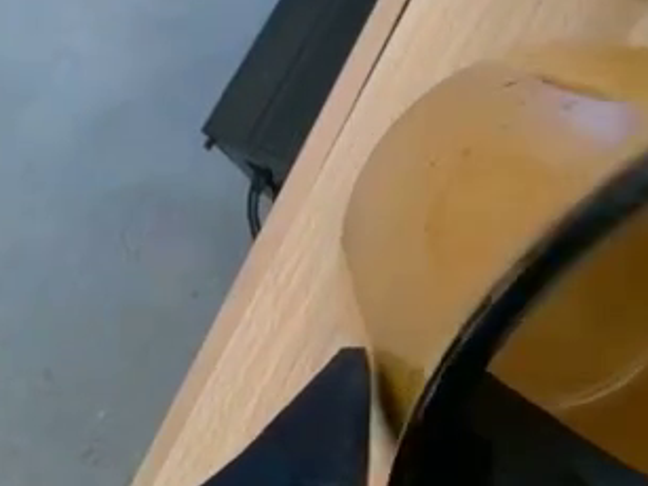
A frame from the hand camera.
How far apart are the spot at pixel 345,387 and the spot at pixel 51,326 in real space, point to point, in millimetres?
1266mm.
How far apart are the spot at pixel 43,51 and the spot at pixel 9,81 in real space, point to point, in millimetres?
87mm.
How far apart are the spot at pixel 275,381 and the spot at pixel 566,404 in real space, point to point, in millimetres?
78mm.
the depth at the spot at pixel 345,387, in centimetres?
8.8cm.
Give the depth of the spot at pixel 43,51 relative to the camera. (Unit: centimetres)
132.5cm.
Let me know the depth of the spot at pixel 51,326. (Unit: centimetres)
124.3cm.
